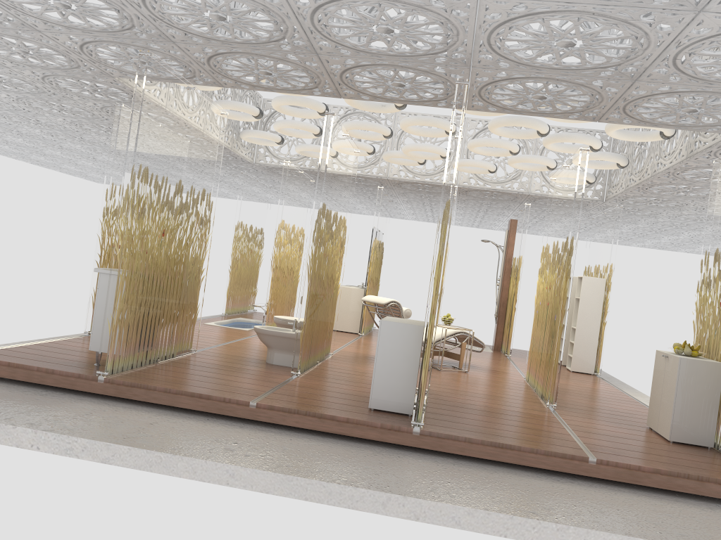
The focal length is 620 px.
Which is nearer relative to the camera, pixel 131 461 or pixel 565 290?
pixel 131 461

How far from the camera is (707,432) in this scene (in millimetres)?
5223

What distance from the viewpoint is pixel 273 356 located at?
6627 millimetres

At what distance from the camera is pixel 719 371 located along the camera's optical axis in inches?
205

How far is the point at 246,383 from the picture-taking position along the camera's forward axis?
5421 millimetres

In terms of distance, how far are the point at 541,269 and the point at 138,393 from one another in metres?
4.96

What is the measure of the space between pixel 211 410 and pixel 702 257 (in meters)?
4.74

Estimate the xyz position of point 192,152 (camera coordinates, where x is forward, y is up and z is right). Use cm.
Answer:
(594, 112, -160)

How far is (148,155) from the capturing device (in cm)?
511

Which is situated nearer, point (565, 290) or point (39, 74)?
point (565, 290)

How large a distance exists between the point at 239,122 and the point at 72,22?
17.5 ft

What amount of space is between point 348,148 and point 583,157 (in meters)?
2.51

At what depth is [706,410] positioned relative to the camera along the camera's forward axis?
5.23 m

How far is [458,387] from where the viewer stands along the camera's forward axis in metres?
6.67

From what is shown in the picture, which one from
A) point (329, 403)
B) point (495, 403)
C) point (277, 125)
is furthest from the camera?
point (277, 125)

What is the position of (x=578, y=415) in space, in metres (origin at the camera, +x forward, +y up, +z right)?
(5.95, -1.39, 2.08)

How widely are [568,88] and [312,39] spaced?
2.11 metres

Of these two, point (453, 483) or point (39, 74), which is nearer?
point (453, 483)

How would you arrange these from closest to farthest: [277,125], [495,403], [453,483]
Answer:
[453,483] → [495,403] → [277,125]

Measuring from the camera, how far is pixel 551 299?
669 cm

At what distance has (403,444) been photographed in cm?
454

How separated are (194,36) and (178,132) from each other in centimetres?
91

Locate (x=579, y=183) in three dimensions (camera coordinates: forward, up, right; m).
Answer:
(6.38, 0.88, 2.23)
